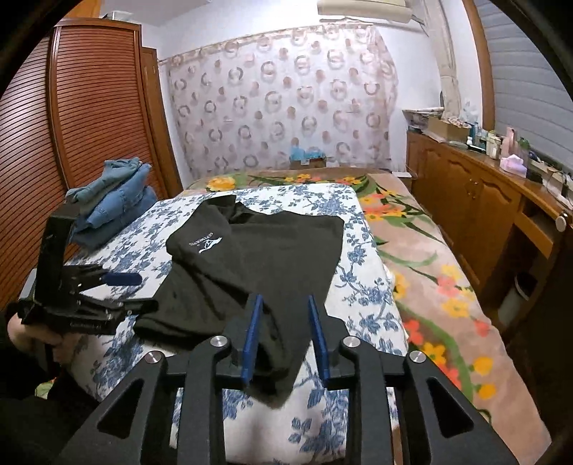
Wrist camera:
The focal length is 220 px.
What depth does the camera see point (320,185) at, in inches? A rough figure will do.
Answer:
19 inches
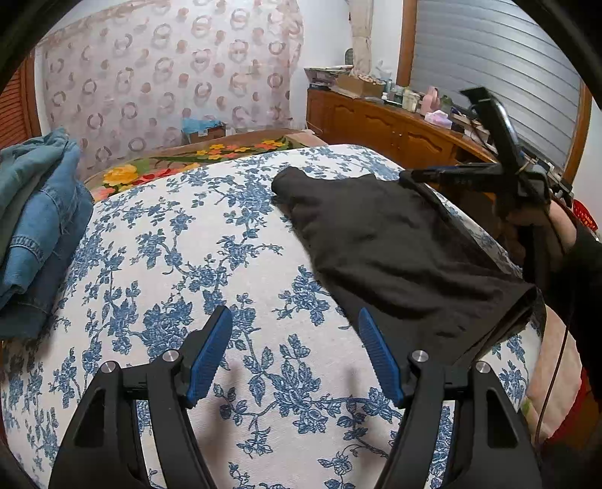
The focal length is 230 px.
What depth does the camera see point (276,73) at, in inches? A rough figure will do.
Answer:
61 inches
